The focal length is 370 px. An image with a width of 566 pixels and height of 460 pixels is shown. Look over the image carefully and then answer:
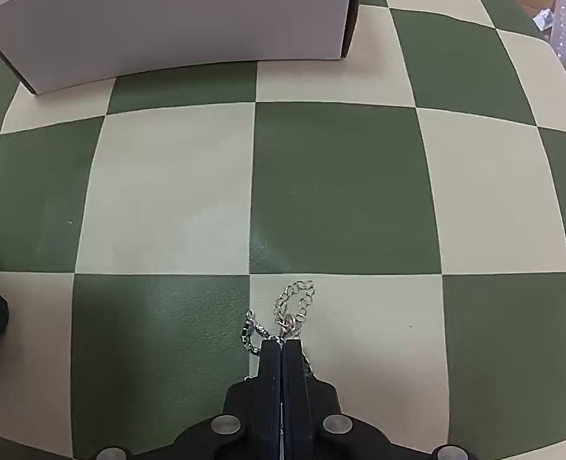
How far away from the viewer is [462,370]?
0.119 m

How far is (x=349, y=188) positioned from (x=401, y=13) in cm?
12.2

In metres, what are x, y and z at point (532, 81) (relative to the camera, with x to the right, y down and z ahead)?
(0.143, -0.089, 0.165)

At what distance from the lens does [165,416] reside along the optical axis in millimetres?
115

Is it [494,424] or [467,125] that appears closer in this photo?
[494,424]

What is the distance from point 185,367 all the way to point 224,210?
0.197 feet

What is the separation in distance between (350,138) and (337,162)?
0.013 m

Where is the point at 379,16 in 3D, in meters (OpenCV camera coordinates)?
(0.053, -0.120, 0.176)

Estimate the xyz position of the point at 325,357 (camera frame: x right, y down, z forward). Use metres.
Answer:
(0.015, 0.044, 0.122)

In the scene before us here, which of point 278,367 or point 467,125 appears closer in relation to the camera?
point 278,367

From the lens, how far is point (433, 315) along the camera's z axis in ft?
0.413

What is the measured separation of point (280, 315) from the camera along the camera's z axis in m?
0.127

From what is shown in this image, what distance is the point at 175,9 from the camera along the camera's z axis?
12.9cm

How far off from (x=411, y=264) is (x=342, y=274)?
2.7 centimetres

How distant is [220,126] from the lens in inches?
5.98

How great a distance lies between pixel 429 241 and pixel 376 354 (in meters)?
0.048

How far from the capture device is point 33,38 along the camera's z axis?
125mm

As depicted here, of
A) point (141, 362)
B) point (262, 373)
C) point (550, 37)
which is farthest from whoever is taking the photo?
point (550, 37)

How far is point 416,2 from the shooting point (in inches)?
7.15

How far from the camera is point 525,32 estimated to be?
180mm

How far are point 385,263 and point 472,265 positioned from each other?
0.037 m

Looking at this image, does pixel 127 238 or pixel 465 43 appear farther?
pixel 465 43

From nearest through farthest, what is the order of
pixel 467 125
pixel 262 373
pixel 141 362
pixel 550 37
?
pixel 262 373 → pixel 141 362 → pixel 467 125 → pixel 550 37
